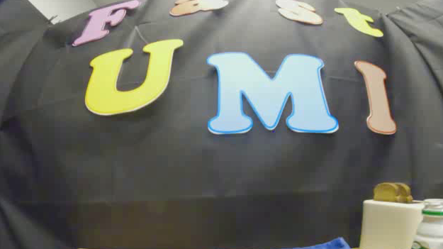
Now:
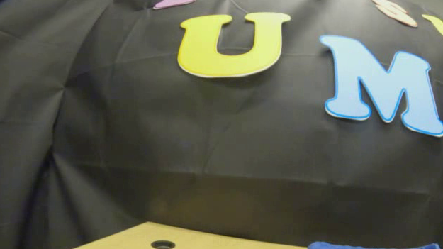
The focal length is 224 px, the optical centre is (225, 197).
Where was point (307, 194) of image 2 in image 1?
[202, 208]
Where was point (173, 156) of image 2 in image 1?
[87, 188]
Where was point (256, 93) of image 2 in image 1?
[152, 122]
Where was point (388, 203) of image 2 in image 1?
[285, 206]
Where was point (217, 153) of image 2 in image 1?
[120, 182]
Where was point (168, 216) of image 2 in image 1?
[93, 241]
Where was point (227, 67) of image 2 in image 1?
[123, 102]
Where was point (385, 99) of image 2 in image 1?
[268, 107]
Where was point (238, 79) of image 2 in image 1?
[133, 112]
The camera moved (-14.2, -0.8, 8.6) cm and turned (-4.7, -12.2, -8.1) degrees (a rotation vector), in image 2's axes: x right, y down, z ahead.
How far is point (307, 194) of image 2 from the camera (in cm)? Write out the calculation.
In image 1: (202, 208)
Lens distortion: too large to triangulate
Estimated depth ≈ 54.9 cm
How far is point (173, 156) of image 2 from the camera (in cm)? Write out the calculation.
In image 1: (87, 188)
Lens distortion: too large to triangulate
Estimated depth ≈ 61.5 cm
